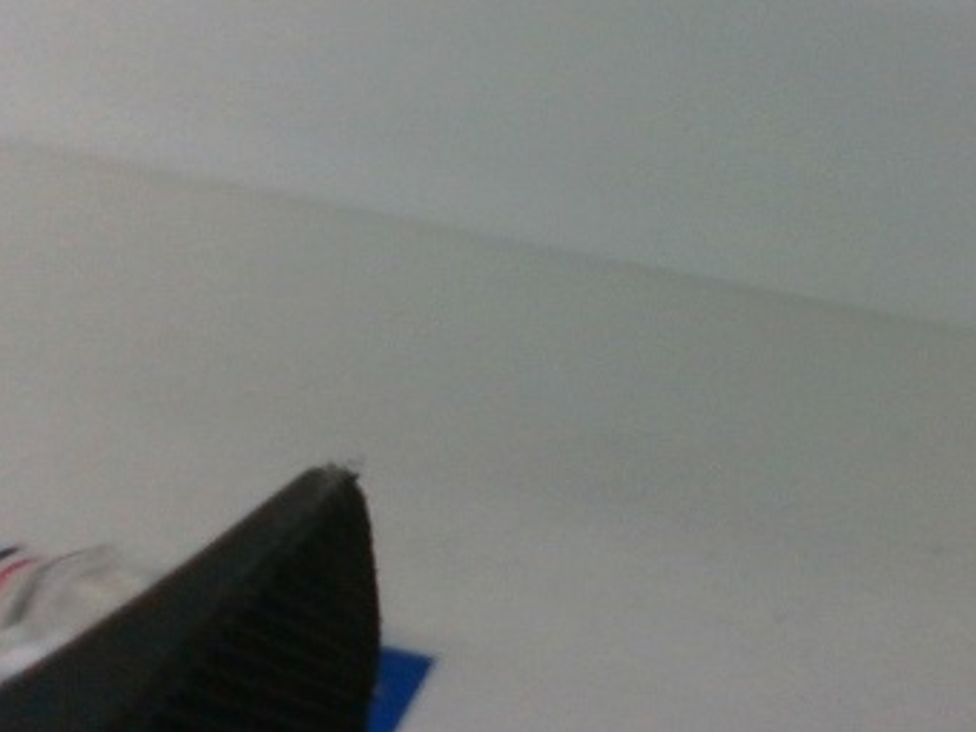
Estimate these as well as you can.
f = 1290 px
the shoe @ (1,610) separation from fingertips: 39.6 cm
